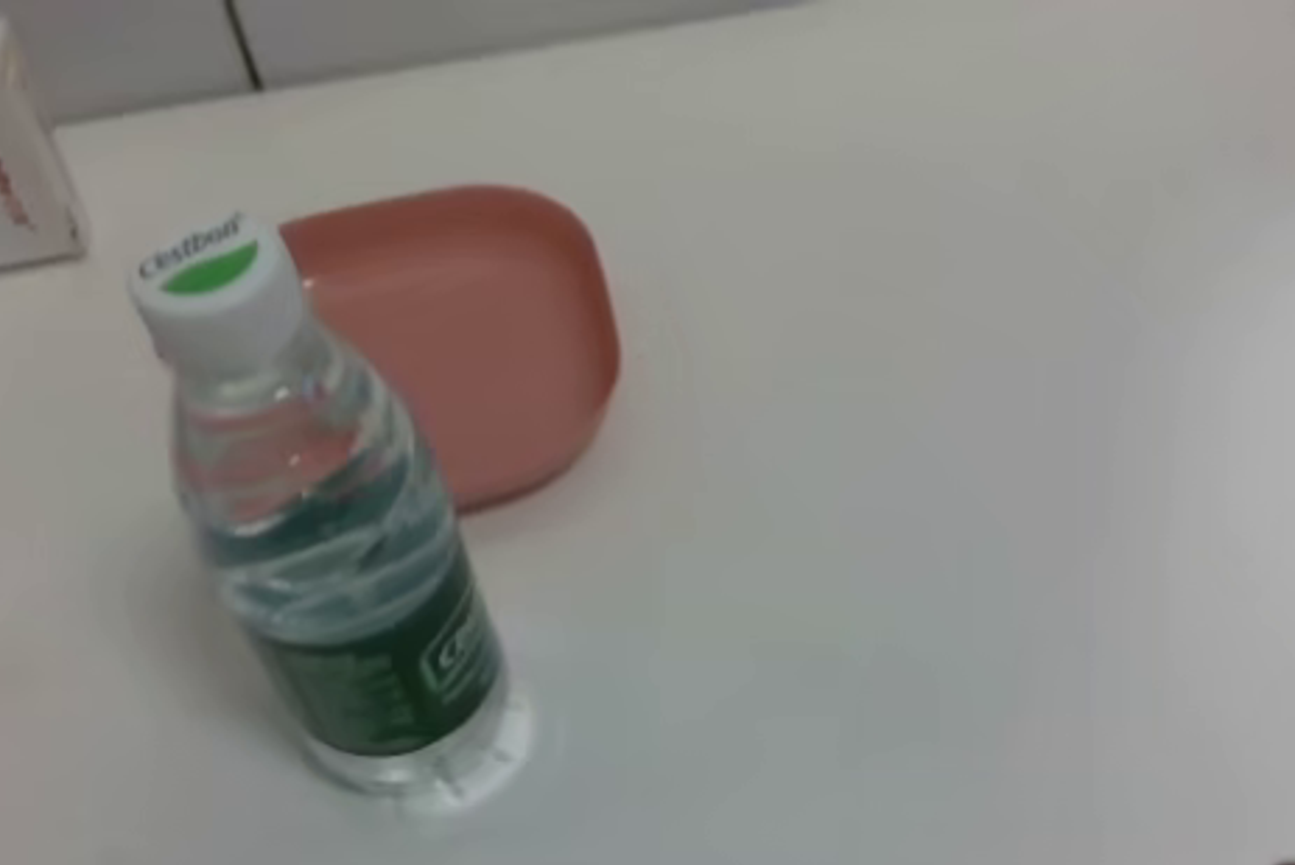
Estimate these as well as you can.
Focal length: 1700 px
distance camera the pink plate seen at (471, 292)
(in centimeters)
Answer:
About 53.8 cm
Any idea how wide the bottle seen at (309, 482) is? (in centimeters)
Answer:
About 5.2 cm
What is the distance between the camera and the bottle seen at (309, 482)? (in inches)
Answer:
About 13.4 in
